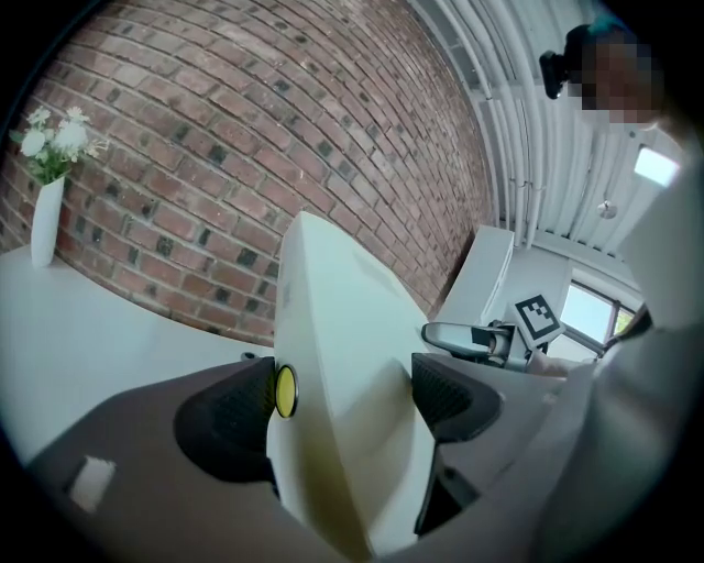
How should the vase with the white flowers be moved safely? Hold the vase firmly around its body and keep it upright so it doesn't tip over.
distance camera the small yellow disc seen at [284, 390]
[cm] Tell me briefly. Around 7.6cm.
In three-dimensional space, how far apart are pixel [334, 190] and the small yellow disc seen at [284, 390]? [cm] Answer in a sentence. The distance is about 48.3cm.
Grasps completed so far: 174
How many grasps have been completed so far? So far, 174 grasps have been completed.
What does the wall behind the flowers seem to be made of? Reddish bricks and mortar
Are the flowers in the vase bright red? No, the flowers are white.
